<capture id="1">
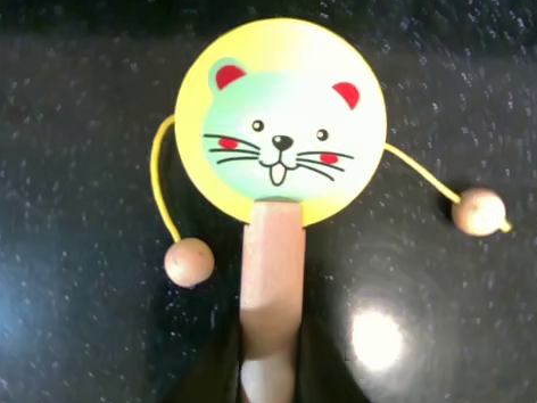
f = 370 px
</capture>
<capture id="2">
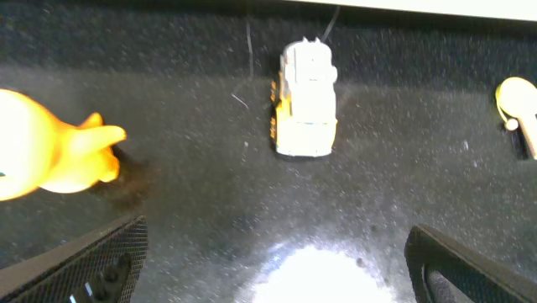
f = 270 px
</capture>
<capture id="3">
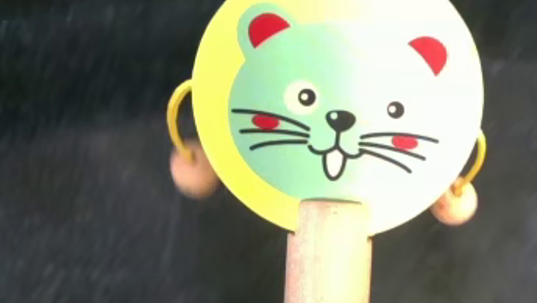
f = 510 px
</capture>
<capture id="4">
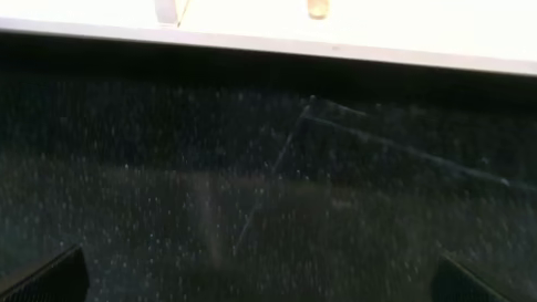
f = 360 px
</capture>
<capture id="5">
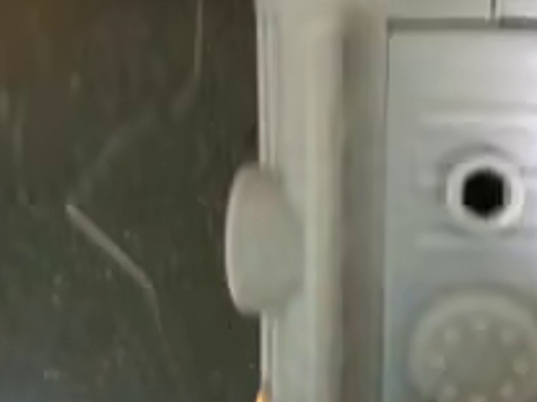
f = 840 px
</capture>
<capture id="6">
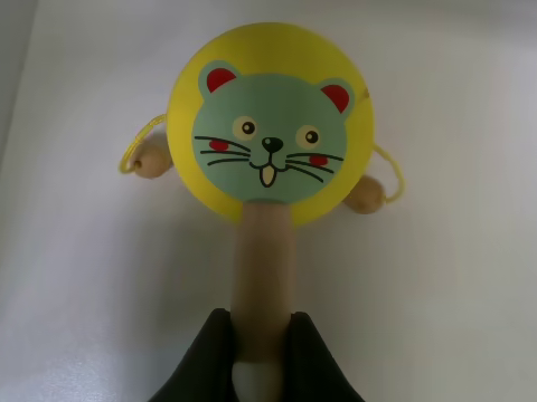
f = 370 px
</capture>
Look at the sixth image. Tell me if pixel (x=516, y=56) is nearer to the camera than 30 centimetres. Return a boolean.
true
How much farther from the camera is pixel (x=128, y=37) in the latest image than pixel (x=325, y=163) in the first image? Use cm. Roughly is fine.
3 centimetres
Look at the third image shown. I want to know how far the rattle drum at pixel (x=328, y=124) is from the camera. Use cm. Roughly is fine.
8 centimetres
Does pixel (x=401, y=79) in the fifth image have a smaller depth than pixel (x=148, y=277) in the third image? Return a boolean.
true
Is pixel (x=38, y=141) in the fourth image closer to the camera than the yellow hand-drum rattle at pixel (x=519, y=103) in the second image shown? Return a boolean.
true
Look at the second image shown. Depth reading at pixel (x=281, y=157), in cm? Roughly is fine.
30 centimetres
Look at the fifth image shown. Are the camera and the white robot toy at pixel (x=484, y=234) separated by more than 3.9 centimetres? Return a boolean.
true
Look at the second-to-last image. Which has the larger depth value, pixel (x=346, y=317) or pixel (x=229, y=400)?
pixel (x=229, y=400)
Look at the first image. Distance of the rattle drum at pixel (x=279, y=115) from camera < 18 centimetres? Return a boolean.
true
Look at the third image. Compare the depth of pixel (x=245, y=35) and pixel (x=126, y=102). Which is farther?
pixel (x=126, y=102)
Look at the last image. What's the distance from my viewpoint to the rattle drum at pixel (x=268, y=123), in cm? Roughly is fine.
8 centimetres
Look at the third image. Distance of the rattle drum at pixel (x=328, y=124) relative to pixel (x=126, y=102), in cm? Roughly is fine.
20 centimetres
